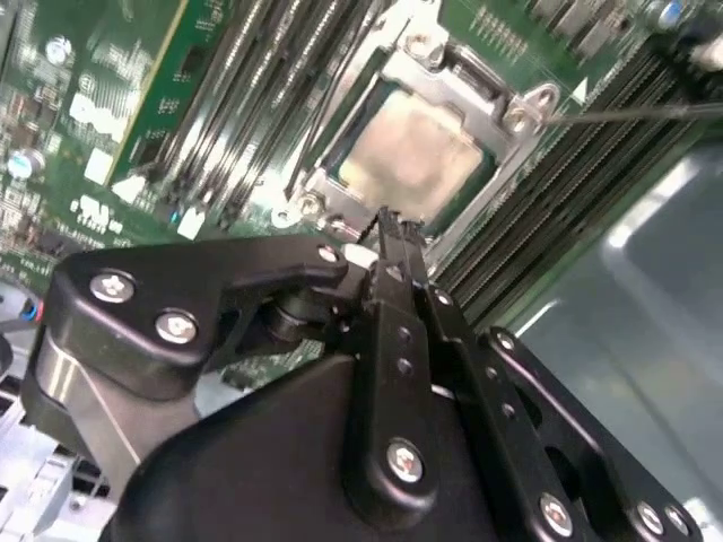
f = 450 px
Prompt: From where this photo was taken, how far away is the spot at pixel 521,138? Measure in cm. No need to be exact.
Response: About 17 centimeters.

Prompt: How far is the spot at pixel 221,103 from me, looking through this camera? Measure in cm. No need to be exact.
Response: About 16 centimeters.

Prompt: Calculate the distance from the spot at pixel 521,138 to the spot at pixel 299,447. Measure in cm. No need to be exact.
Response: About 14 centimeters.

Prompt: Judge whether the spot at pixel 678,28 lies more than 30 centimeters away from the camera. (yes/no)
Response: No.

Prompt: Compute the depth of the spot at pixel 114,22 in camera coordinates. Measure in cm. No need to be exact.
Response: About 15 centimeters.

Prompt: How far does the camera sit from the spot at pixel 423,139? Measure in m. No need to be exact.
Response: About 0.16 meters.

